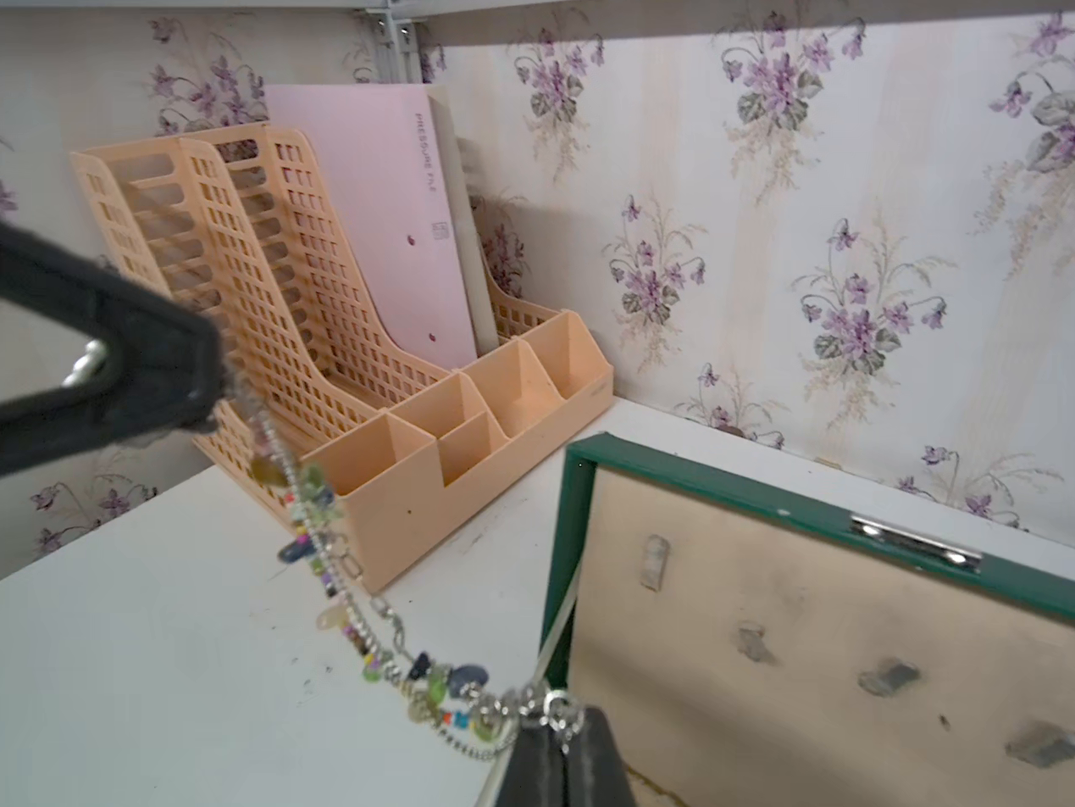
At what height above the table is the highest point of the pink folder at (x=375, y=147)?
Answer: Approximately 29.6 centimetres.
